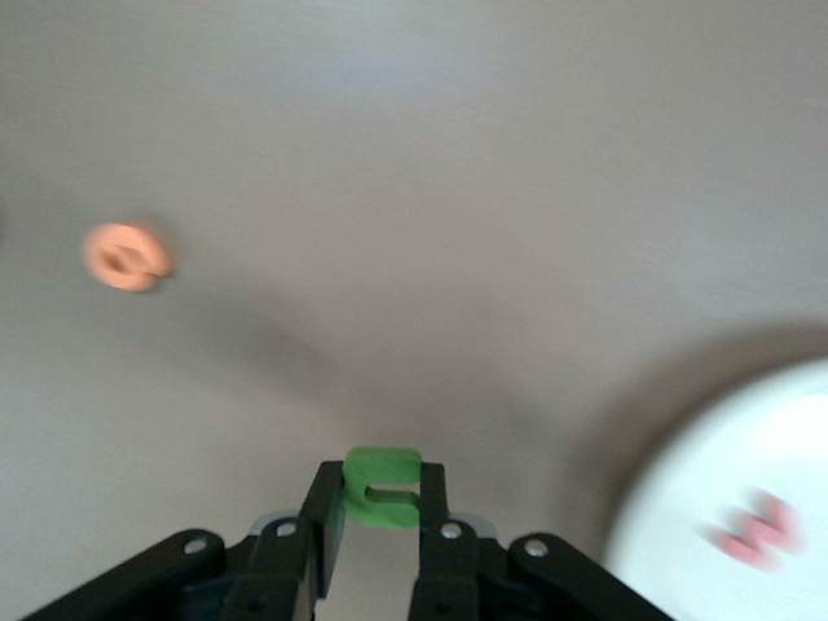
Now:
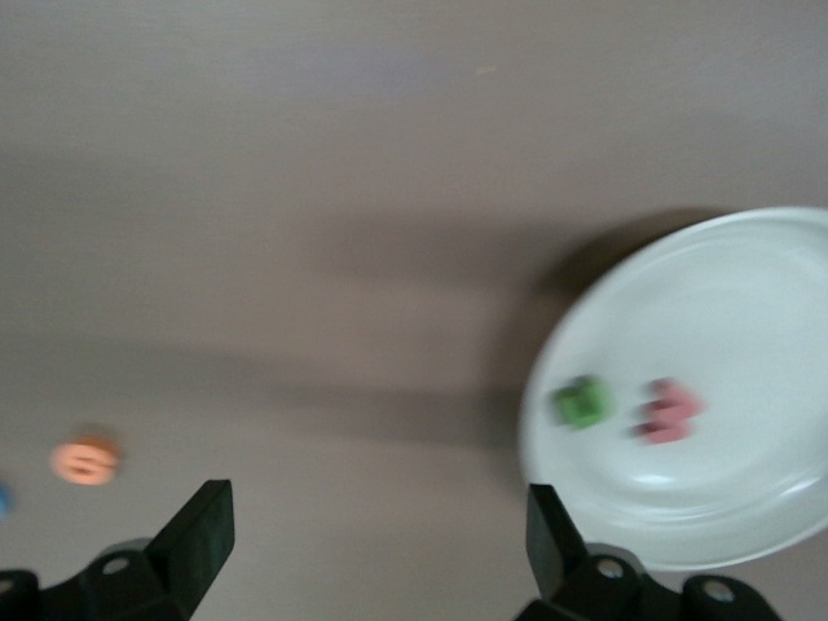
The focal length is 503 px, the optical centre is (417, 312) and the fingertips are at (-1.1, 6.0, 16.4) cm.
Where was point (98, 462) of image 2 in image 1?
[143, 263]
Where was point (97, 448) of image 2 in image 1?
[153, 244]
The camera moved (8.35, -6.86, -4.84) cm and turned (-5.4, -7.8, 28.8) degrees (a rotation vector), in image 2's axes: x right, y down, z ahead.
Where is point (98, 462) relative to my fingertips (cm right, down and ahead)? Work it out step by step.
Match in image 1: (143, 263)
Lens distortion: small
Corrected for the turn = (143, 263) rotated by (5.4, 7.8, -28.8) degrees = (222, 335)
Shift in y = 335 - 462 = -127 px
Pixels from centre = 335 - 312 = 23 px
Depth = (focal length * move down - pixels from centre * move ahead) / shift = (503 * (-6.86) - 23 * (-4.84)) / (-127) = (-3450.58 - (-111.32)) / (-127) = -3339.26 / (-127) = 26.3 cm
Right of the camera: about -16.9 cm
Down from the camera: about 7.9 cm
Offset = (right, down, depth) - fingertips = (-16.9, 7.9, 26.3) - (-1.1, 6.0, 16.4) = (-15.8, 1.9, 9.9) cm
Would closing now pinch that exact spot? no
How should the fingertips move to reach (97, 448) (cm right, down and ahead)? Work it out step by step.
Match in image 1: (153, 244)
Lens distortion: small
Corrected for the turn = (153, 244) rotated by (5.4, 7.8, -28.8) degrees = (220, 315)
Shift in y = 315 - 448 = -133 px
Pixels from centre = 315 - 312 = 3 px
Depth = (focal length * move down - pixels from centre * move ahead) / shift = (503 * (-6.86) - 3 * (-4.84)) / (-133) = (-3450.58 - (-14.52)) / (-133) = -3436.06 / (-133) = 25.8 cm
Right of the camera: about -16.6 cm
Down from the camera: about 7.1 cm
Offset = (right, down, depth) - fingertips = (-16.6, 7.1, 25.8) - (-1.1, 6.0, 16.4) = (-15.5, 1.1, 9.4) cm
Would closing now pinch that exact spot? no
